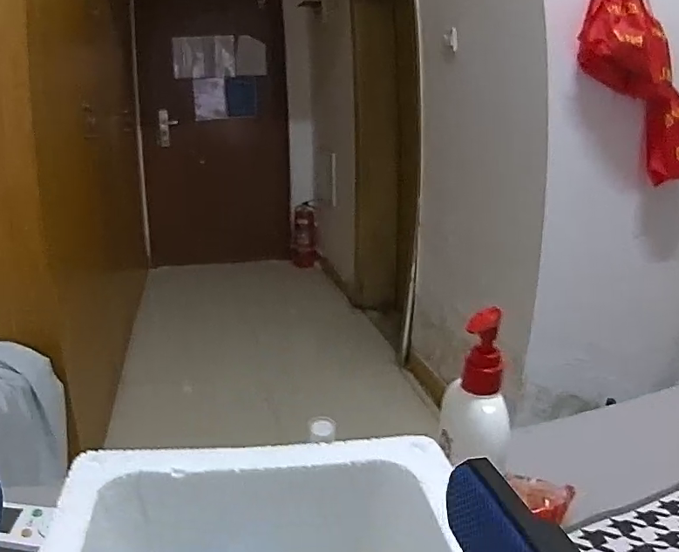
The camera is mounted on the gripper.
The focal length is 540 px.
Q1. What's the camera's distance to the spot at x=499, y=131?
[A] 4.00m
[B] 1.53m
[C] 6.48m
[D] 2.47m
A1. [B]

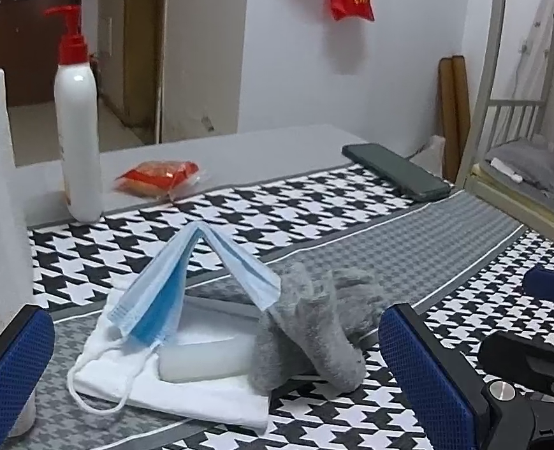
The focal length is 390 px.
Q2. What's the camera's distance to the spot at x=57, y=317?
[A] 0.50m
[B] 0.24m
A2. [B]

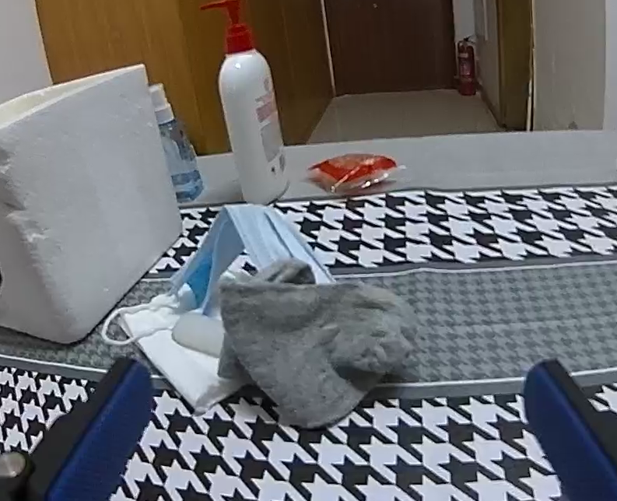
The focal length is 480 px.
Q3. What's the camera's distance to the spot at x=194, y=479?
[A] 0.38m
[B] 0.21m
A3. [B]

